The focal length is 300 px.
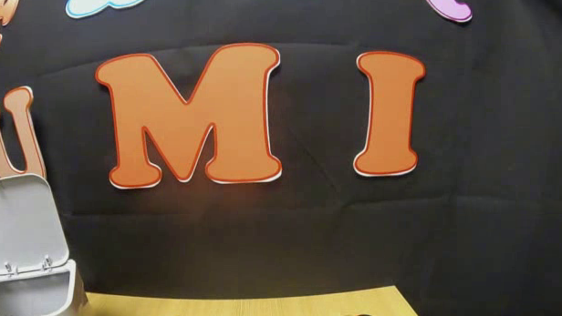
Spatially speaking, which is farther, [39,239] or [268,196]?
[268,196]

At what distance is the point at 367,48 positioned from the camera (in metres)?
0.517

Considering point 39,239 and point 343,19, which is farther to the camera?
point 343,19

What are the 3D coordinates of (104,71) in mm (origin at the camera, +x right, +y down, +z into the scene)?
(-314, -195, 457)

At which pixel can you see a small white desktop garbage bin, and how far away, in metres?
[29, 302], 0.339 metres

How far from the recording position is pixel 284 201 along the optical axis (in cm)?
56.9

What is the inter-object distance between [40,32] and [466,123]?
0.906 m

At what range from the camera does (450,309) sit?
673mm

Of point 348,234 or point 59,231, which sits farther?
point 348,234

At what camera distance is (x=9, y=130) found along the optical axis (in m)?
0.455

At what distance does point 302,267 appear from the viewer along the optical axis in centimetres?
61.5

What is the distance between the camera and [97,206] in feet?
1.676

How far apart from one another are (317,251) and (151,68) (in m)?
0.537

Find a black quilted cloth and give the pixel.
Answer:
(535, 211)

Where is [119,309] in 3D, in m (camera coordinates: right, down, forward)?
(-0.409, 0.428, 0.582)

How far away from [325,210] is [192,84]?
0.376 meters

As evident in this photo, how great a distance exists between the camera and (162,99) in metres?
0.503

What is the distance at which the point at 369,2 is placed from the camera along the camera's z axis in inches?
19.22

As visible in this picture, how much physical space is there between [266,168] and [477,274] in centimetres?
67.8
